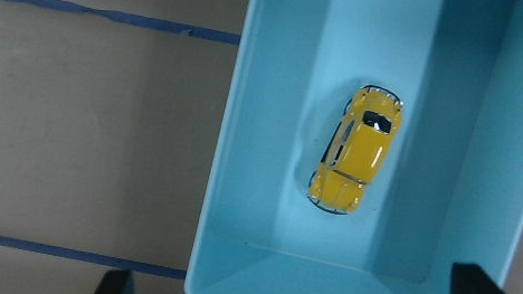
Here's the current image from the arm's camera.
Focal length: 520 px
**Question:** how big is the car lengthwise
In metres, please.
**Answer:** 0.124

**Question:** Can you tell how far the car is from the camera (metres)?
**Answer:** 0.448

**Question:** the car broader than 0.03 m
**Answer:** yes

